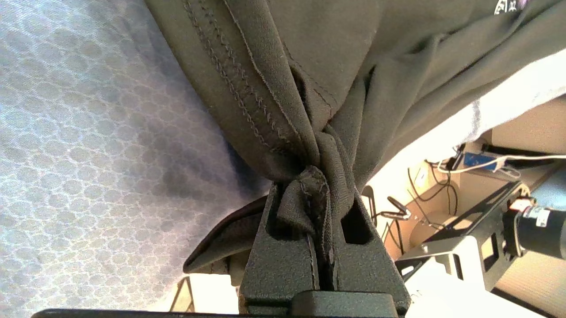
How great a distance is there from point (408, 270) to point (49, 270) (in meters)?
0.43

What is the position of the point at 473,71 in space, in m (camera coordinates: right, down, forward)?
(0.151, -0.073, 0.225)

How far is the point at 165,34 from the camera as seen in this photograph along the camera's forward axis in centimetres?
11.5

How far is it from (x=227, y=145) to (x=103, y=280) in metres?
0.10

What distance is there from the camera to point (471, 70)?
22.5 cm

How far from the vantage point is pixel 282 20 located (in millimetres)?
144

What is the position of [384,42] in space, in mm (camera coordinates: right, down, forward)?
(67, -80, 189)

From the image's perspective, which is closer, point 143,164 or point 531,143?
point 143,164

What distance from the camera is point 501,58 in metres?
0.24

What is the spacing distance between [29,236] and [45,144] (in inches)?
1.72

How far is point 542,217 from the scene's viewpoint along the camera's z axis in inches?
19.26

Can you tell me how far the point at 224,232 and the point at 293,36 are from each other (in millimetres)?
106

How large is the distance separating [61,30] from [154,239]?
0.10m

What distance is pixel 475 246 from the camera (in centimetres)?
46.4

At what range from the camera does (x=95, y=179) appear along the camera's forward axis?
0.412 feet

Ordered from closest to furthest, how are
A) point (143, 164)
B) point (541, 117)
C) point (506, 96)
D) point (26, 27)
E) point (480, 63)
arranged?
point (26, 27) < point (143, 164) < point (480, 63) < point (506, 96) < point (541, 117)

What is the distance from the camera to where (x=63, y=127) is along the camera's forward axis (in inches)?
4.49

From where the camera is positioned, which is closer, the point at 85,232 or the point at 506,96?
the point at 85,232

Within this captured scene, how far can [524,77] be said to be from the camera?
1.118 feet

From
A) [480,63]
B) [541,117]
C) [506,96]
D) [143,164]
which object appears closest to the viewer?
[143,164]

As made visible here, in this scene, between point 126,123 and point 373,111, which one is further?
point 373,111

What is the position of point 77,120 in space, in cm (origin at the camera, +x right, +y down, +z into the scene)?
(-8.2, -1.7, 11.5)

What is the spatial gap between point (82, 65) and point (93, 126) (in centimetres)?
2.4
